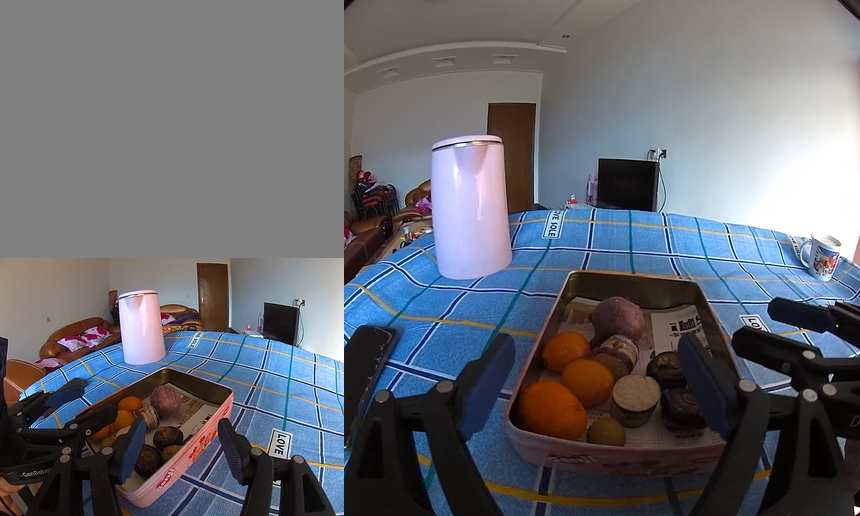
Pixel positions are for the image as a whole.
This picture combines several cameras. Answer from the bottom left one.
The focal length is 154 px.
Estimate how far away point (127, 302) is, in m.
0.358
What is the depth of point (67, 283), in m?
2.005
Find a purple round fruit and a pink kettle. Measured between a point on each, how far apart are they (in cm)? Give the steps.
Purple round fruit: at (166, 401), depth ~ 21.6 cm
Pink kettle: at (141, 329), depth ~ 40.0 cm
Offset in the image plane ~ 19.5 cm
Depth offset = 40.0 - 21.6 = 18.4 cm
Straight-line distance = sqrt(offset in the image plane**2 + depth offset**2) = sqrt(19.5**2 + 18.4**2) = 26.8 cm
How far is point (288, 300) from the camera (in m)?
1.332
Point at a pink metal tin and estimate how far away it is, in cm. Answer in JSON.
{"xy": [203, 433], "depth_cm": 16.3}
